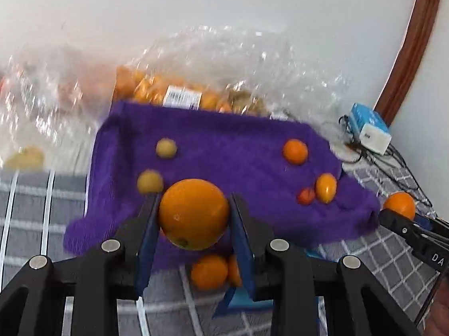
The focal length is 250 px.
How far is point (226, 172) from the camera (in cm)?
30.8
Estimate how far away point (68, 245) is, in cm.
15.0
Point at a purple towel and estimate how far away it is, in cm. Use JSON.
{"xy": [234, 152], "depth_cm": 35.0}
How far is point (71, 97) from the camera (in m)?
0.30
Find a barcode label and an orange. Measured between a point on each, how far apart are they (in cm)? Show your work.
Barcode label: at (179, 96), depth: about 39.3 cm
Orange: at (194, 209), depth: about 10.1 cm
Offset across the image: about 9.9 cm
Depth offset = 39.3 - 10.1 = 29.2 cm
Distance = sqrt(offset across the image^2 + depth offset^2) = sqrt(9.9^2 + 29.2^2) = 30.8 cm
